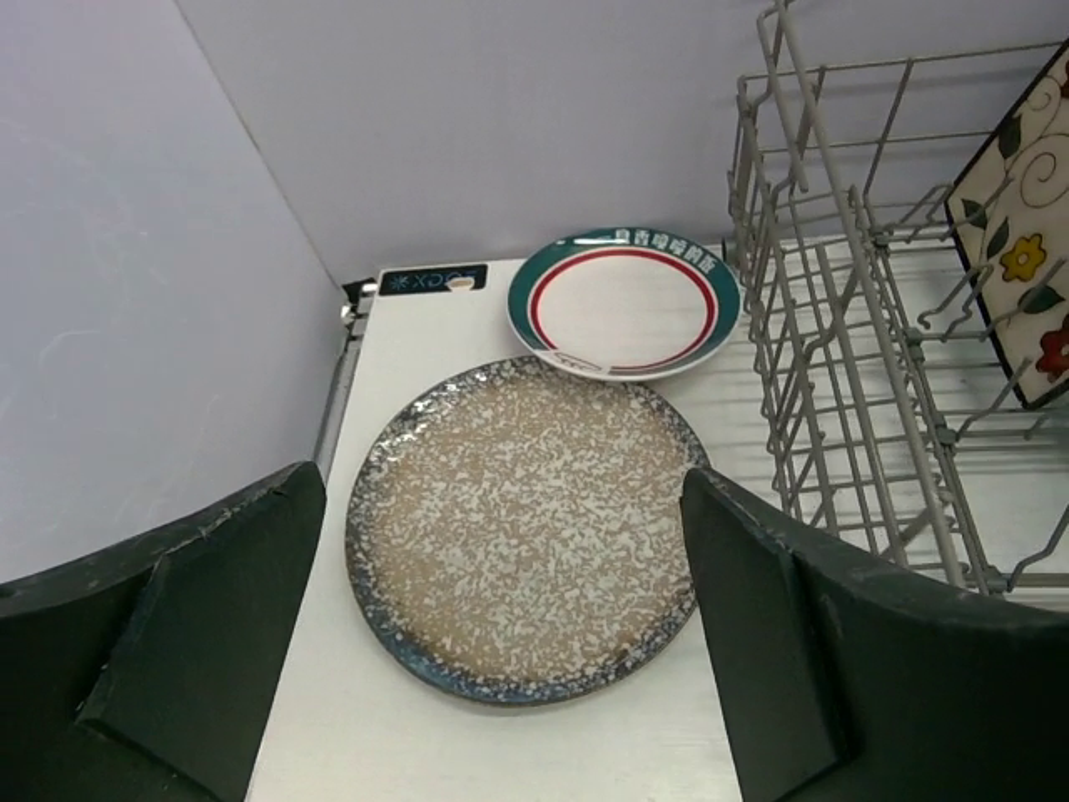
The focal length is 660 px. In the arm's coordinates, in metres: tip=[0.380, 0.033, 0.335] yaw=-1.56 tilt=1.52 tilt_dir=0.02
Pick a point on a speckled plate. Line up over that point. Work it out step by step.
Speckled plate: at (518, 558)
Spot straight below the gripper: (589, 737)
Error right in the picture ≈ -0.045 m
Error up in the picture ≈ 0.116 m
Picture right, in the arm's axes = (cos(yaw), sin(yaw)) = (cos(-1.56), sin(-1.56)) = (0.011, -1.000)
Picture up, in the arm's axes = (-sin(yaw), cos(yaw)) = (1.000, 0.011)
Move = error right * picture right + error up * picture up = -0.045 * (0.011, -1.000) + 0.116 * (1.000, 0.011) = (0.116, 0.046) m
Goal = tip + move = (0.380, 0.033) + (0.116, 0.046) = (0.496, 0.079) m
Length of the move = sqrt(0.116^2 + 0.046^2) = 0.125 m
Lined up before the move (within 0.02 m)? 0.125 >= 0.02, so no
